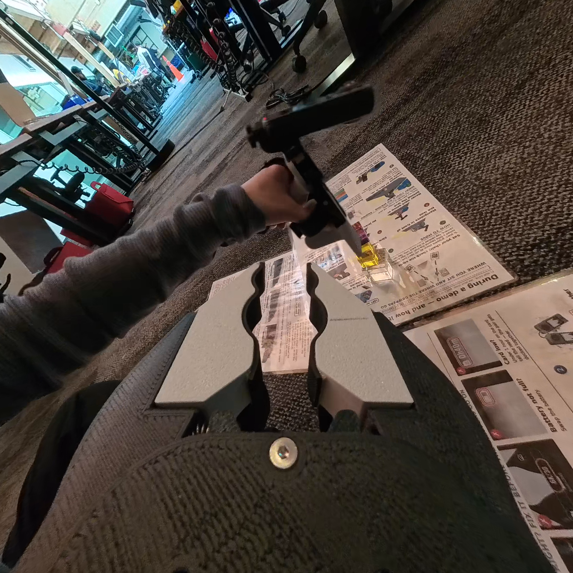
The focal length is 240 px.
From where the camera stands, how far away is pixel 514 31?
488mm

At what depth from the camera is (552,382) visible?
0.798 feet

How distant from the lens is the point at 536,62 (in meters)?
0.425

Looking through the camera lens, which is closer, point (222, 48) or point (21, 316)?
point (21, 316)

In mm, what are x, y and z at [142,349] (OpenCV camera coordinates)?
(-492, 213, 820)

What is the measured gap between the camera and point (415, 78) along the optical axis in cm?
60.6

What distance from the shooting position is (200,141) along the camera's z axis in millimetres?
1805

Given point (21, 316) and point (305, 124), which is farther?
point (21, 316)

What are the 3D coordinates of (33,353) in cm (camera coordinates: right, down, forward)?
(-31.6, 8.3, 30.0)

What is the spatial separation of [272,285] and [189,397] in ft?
1.667

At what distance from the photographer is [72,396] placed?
0.385 meters

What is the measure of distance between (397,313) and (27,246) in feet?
8.735

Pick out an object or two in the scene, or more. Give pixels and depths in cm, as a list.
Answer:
- grey sleeve (124, 278): 29.6 cm

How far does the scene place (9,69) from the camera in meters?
4.290

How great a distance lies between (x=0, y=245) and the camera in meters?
1.742

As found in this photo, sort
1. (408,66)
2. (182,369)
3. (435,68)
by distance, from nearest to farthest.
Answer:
1. (182,369)
2. (435,68)
3. (408,66)

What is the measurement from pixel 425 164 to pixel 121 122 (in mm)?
2756

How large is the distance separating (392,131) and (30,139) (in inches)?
81.97
